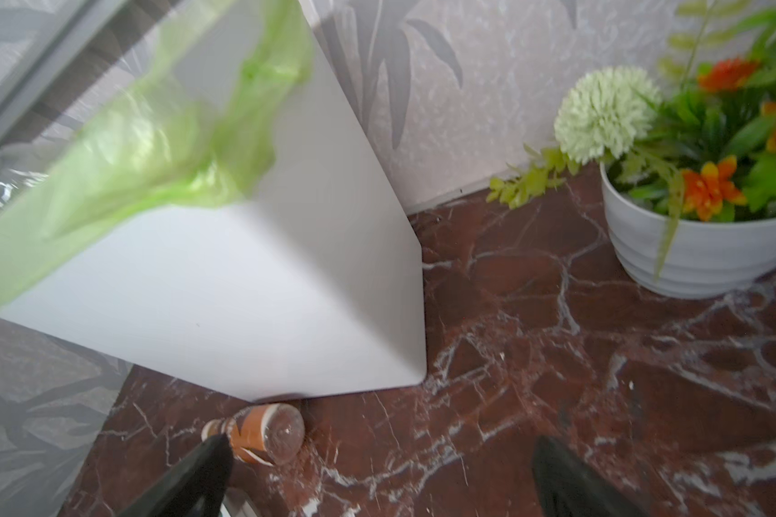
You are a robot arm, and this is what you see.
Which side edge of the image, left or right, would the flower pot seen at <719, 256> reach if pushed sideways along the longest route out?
left
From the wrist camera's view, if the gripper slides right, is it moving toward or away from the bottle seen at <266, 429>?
away from
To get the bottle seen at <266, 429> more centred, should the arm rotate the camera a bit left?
yes
